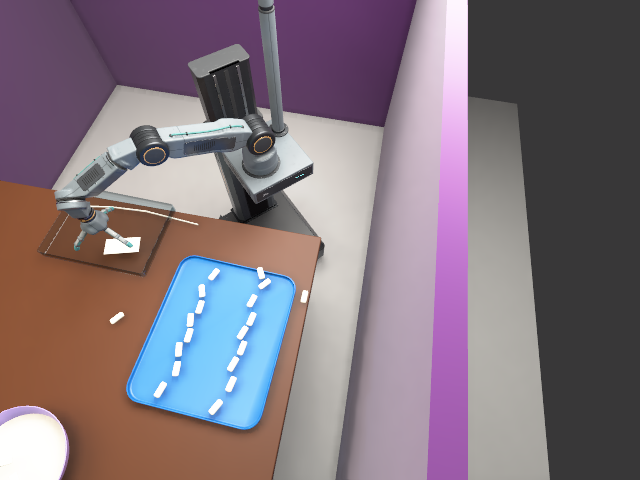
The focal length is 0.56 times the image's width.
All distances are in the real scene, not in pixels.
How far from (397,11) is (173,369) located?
219.3 cm

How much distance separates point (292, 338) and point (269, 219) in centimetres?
96.2

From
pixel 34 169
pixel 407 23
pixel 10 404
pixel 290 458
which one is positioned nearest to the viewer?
pixel 10 404

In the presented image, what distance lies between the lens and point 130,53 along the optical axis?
8.963 feet

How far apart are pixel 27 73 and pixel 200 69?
5.544ft

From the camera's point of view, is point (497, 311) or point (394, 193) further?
point (497, 311)

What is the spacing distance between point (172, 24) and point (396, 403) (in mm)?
2709

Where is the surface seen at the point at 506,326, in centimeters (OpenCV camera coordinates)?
(113.3, 52.5, 221.8)

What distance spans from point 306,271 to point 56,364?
0.993m

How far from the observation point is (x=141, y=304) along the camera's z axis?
1.461 meters

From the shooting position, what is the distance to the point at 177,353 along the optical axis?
1.344 metres

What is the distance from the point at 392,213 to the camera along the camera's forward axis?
1.457 metres

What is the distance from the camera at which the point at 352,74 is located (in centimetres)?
254.3

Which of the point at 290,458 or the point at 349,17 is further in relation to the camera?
the point at 349,17

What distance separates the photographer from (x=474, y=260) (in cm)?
241.1

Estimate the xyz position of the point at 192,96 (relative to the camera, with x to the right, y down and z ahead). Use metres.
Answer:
(-1.048, -1.180, 3.003)

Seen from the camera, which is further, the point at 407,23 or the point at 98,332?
the point at 407,23

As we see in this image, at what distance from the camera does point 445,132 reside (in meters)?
0.843

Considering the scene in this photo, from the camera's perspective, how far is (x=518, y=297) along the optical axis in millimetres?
2304

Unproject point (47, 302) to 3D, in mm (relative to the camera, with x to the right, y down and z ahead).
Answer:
(-1084, 249, 1453)

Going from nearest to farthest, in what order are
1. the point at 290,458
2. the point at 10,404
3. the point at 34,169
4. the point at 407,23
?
the point at 10,404 < the point at 290,458 < the point at 407,23 < the point at 34,169

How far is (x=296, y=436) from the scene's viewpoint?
75.53 inches

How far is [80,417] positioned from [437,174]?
55.68 inches
